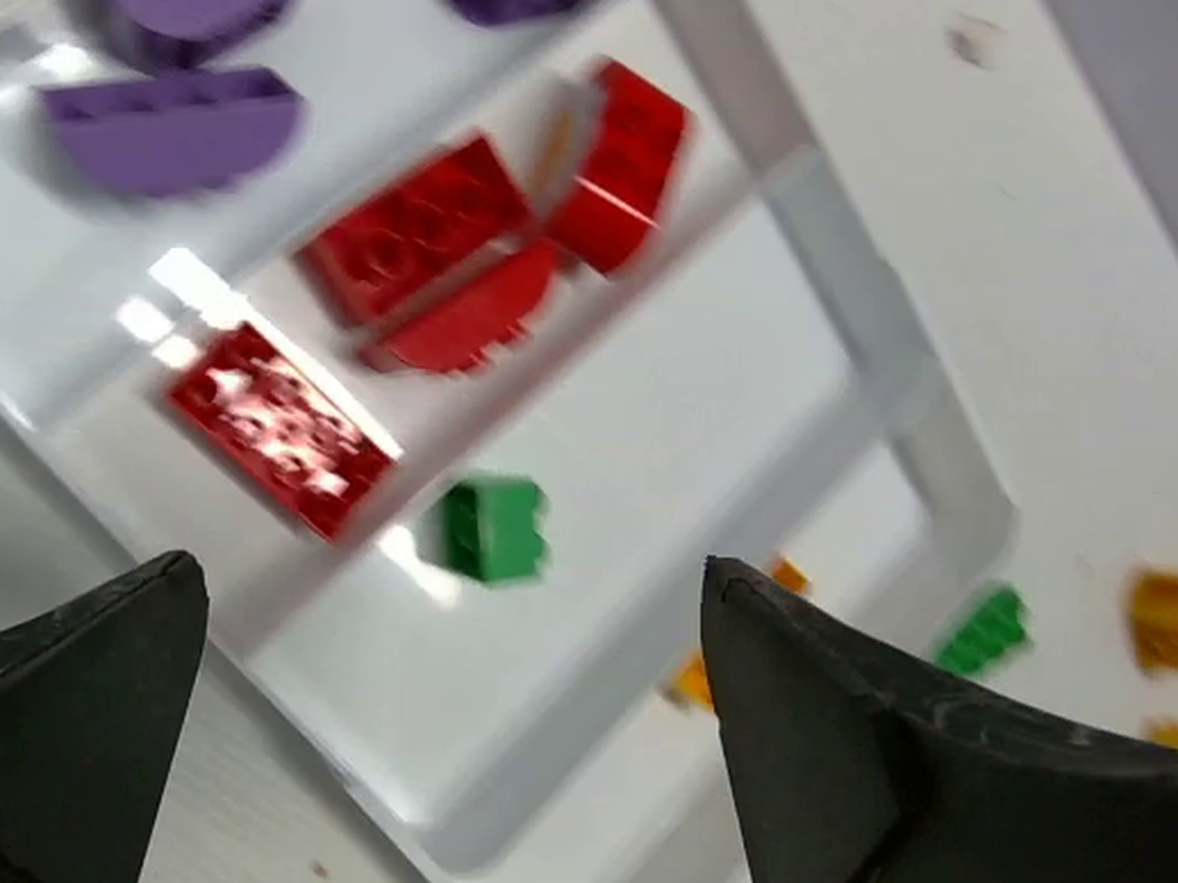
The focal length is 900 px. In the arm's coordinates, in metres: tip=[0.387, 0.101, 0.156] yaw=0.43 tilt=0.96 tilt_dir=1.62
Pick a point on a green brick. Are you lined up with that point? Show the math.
Green brick: pixel (494, 531)
Where the gripper would land if lowered straight down: (254, 521)
Offset right in the image ≈ 0.065 m
Offset up in the image ≈ -0.002 m
Image right, in the arm's axes = (cos(yaw), sin(yaw)) = (cos(0.43), sin(0.43)) = (0.909, 0.417)
Image up, in the arm's axes = (-sin(yaw), cos(yaw)) = (-0.417, 0.909)
Move = offset right × image right + offset up × image up = 0.065 × (0.909, 0.417) + (-0.002) × (-0.417, 0.909) = (0.060, 0.025) m
Target = tip + move = (0.387, 0.101) + (0.060, 0.025) = (0.447, 0.126) m
Length of the move = √(0.060² + 0.025²) = 0.065 m
Lined up (within 0.02 m)? 0.065 ≥ 0.02, so no
